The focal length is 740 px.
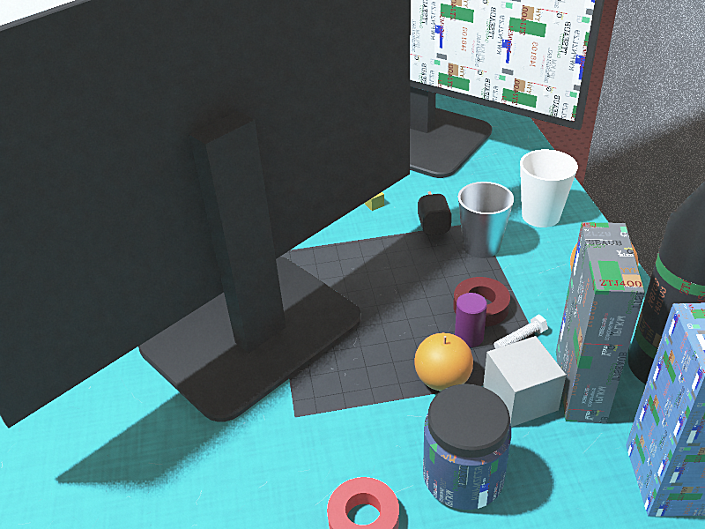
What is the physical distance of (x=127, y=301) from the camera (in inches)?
27.25

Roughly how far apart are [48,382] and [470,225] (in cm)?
50.5

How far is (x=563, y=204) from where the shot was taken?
0.96 meters

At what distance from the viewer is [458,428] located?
626mm

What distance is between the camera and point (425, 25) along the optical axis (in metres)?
1.03

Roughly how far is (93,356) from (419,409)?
326 mm

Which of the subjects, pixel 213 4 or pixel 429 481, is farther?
pixel 429 481

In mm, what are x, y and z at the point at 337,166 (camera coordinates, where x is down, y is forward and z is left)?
(-110, 823, 17)

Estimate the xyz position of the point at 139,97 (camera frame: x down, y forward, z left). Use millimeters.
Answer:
(-137, 603, 175)

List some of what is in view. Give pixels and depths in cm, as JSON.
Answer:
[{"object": "bolt", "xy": [524, 331], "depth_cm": 81.8}, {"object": "plug", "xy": [434, 213], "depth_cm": 95.1}, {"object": "jar", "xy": [466, 446], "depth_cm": 61.2}, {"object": "cup", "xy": [542, 191], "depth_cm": 93.1}]

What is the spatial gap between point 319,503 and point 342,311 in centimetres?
24.3

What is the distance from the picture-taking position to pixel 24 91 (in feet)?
1.75

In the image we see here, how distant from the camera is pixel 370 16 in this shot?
75.4 cm

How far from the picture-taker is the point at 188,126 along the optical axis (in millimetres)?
652

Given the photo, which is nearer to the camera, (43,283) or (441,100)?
(43,283)

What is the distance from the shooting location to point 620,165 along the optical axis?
5.144ft

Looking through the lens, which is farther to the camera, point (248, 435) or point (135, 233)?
point (248, 435)

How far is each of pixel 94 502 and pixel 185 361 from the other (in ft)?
0.58
